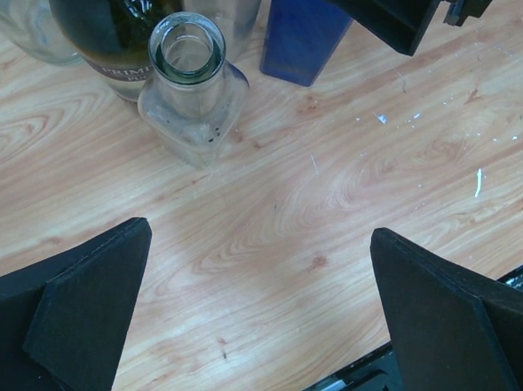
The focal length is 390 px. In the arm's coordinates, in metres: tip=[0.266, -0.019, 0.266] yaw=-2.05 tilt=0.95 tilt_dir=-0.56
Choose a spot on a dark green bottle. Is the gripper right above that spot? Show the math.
Dark green bottle: at (116, 11)
Where the gripper would land: (234, 217)
Offset right in the picture ≈ -0.071 m
Offset up in the picture ≈ 0.108 m
Picture right, in the arm's axes = (cos(yaw), sin(yaw)) = (cos(-2.05), sin(-2.05)) = (-0.461, -0.887)
Picture up, in the arm's axes = (-sin(yaw), cos(yaw)) = (0.887, -0.461)
Move = offset right · picture right + offset up · picture up = -0.071 · (-0.461, -0.887) + 0.108 · (0.887, -0.461) = (0.129, 0.013) m
Goal = tip + move = (0.266, -0.019) + (0.129, 0.013) = (0.395, -0.006) m
Distance to move = √(0.129² + 0.013²) = 0.130 m
Lined up (within 0.02 m)? 0.130 ≥ 0.02, so no
